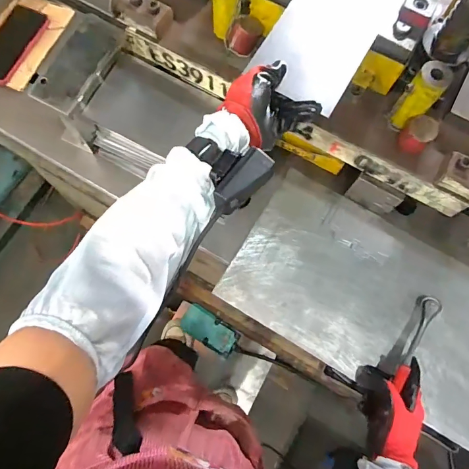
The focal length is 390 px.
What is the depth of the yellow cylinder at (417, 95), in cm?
51.9
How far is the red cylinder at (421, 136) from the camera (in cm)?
52.5
